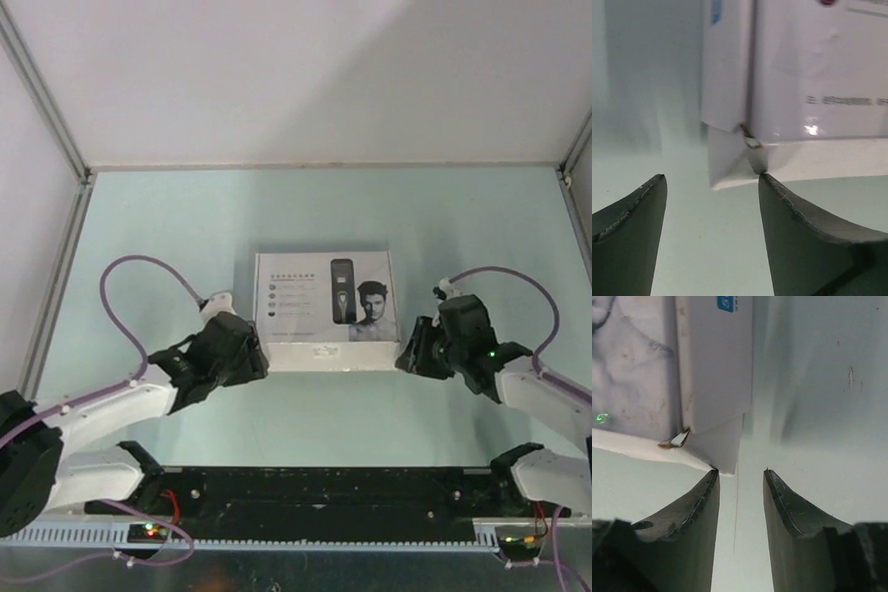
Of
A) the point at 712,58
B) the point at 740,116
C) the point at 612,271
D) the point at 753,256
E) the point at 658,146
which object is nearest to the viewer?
the point at 612,271

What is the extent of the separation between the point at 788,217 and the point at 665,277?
132 mm

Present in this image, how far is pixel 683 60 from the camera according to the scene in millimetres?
160

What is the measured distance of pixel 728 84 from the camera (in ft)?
0.41

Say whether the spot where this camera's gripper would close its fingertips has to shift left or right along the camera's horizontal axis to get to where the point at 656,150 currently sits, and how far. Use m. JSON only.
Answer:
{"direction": "left", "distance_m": 0.037}

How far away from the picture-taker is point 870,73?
5.16 inches

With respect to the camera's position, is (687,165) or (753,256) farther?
(753,256)

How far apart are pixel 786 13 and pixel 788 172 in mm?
82

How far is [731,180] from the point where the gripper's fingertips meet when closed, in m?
0.01

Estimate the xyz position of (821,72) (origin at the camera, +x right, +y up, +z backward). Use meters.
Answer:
(0.036, 0.033, -0.121)

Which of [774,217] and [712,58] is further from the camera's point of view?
[712,58]

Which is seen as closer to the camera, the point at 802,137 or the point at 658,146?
the point at 802,137

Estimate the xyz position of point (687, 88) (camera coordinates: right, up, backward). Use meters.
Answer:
(-0.033, 0.037, -0.164)

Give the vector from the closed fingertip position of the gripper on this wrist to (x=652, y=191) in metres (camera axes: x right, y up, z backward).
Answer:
(-0.022, 0.000, 0.036)

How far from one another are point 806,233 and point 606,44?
5.51 inches

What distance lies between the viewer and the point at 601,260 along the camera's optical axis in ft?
0.20

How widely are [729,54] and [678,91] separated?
5.2 centimetres

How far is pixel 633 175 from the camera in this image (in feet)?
0.53

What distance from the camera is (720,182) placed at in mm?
154

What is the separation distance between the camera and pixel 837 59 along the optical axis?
0.404 ft

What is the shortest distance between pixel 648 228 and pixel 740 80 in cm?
7.4

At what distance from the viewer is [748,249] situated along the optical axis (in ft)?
0.68

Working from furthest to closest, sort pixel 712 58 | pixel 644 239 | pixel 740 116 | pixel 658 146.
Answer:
pixel 658 146 > pixel 712 58 > pixel 740 116 > pixel 644 239

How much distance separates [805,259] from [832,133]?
0.07 metres

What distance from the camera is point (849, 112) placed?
128mm

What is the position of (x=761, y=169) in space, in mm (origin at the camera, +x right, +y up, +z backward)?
(11, -12, -142)

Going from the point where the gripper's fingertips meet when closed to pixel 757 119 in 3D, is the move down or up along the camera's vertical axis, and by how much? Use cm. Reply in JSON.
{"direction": "up", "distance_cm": 3.1}
